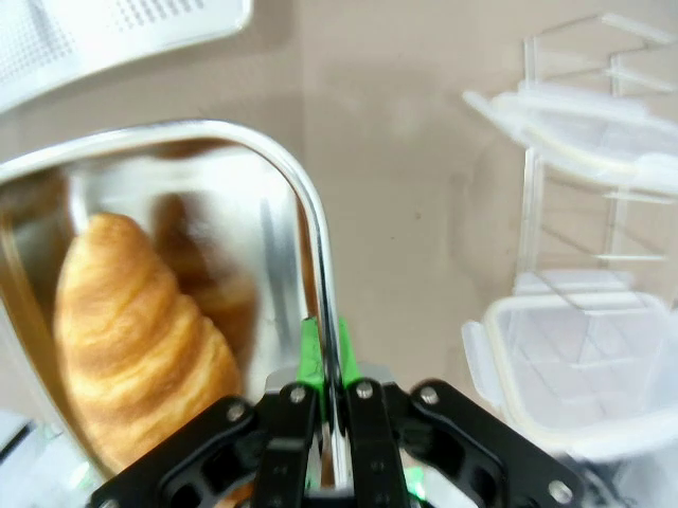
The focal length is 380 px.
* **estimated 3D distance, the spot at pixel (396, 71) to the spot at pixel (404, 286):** 6.9 inches
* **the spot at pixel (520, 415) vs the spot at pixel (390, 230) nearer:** the spot at pixel (520, 415)
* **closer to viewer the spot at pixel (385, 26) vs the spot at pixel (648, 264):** the spot at pixel (385, 26)
